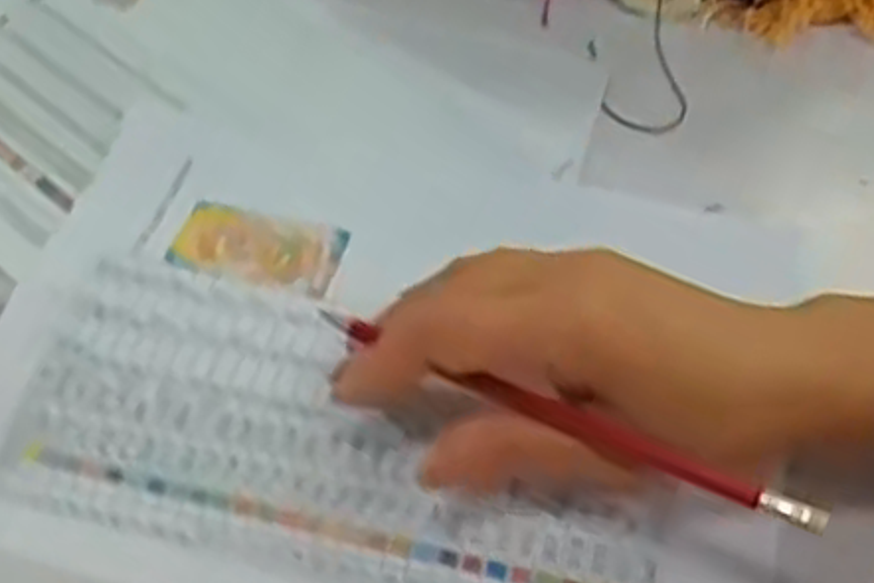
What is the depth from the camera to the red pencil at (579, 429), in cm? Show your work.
Opposite edges: (321, 309), (823, 529)
Actual size parallel to the image plane ≈ 17.7 cm
Size in pixels = √((823 - 321)² + (529 - 309)²) = 548 px
Focal length ≈ 1250 px
Distance from the camera = focal length · actual size / size in pixels = 1250 · 17.7 / 548 = 40.4 cm
